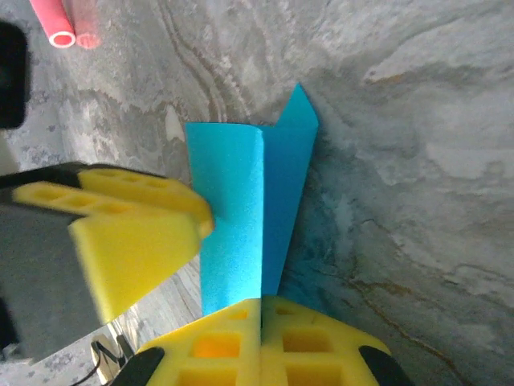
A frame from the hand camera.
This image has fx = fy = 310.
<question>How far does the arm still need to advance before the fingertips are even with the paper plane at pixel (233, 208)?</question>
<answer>Around 0.028 meters forward.</answer>
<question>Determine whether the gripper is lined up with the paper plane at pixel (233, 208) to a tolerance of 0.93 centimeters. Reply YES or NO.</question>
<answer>NO.</answer>
